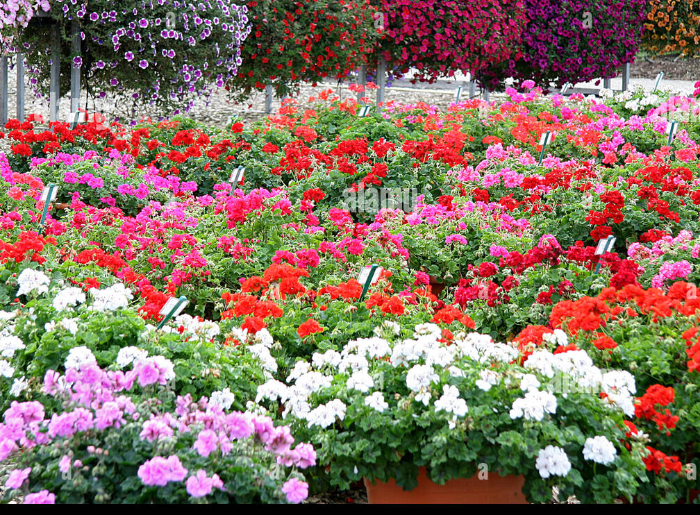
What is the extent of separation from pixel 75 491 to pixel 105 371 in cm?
44

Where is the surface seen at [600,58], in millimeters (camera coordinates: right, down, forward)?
(3290, -2615, 11375)

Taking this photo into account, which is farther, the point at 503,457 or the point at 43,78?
the point at 43,78

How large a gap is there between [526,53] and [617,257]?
7948 mm

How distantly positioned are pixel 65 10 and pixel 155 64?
88 cm

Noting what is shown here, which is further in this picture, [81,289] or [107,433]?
[81,289]

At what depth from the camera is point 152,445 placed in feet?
6.69

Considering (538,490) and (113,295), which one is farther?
(113,295)

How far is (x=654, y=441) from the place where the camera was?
2.42 meters

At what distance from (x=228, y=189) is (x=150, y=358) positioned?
2.71 metres

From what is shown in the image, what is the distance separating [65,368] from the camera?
96.5 inches

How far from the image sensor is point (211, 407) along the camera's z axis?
87.8 inches

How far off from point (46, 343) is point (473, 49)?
8.15 meters

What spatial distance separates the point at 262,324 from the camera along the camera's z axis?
112 inches

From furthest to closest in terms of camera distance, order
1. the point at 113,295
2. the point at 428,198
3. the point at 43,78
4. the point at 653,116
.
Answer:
the point at 43,78 > the point at 653,116 > the point at 428,198 > the point at 113,295

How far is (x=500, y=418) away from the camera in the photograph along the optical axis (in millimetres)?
2203

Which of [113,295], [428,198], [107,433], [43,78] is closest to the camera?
[107,433]

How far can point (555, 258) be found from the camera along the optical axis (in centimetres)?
379

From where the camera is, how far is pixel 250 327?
9.22 ft

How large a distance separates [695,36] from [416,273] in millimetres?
10609

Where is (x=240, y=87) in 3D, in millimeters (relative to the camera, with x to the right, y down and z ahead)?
(-1164, -1809, 9351)

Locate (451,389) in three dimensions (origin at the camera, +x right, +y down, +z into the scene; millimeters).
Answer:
(255, 332, 2219)

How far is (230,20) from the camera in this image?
7908 mm
